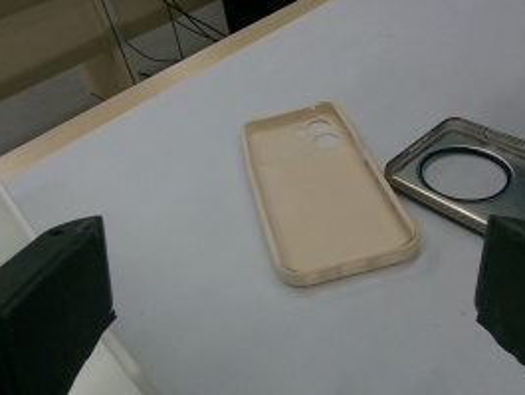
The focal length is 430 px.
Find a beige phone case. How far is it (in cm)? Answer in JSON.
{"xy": [339, 229], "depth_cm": 25.8}
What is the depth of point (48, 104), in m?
2.19
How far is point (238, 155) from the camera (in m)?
0.34
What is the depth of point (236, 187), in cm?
30.8
